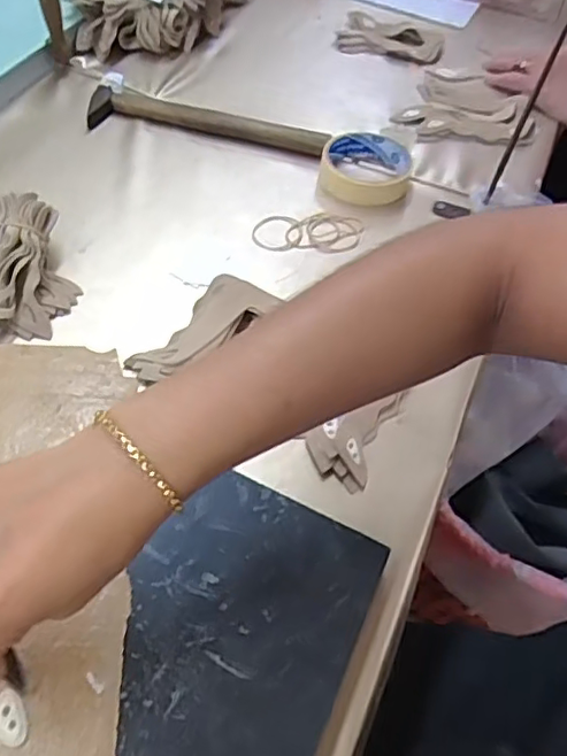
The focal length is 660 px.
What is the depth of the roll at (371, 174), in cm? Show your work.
Edges: (319, 170), (413, 170)
True size ≈ 9.2 cm
Apparent size = 413 - 319 = 94 px
Distance from the camera = focal length * true size / apparent size = 660 * 9.2 / 94 = 64.6 cm
